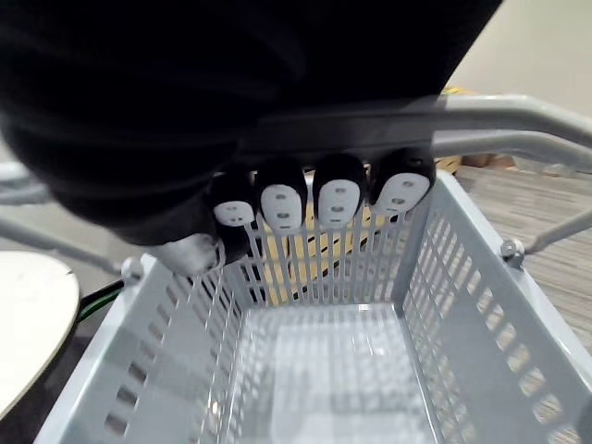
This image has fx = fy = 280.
The distance between the lens and point (210, 355) is 288 mm.
The distance between the lens and point (265, 117) is 70 mm.
The distance between the lens and point (358, 178) is 78 mm.
The distance between the lens and point (312, 367) is 332 mm.
The distance between the lens and point (325, 421) is 312 mm.
The distance between the lens and point (532, 147) is 74 mm.
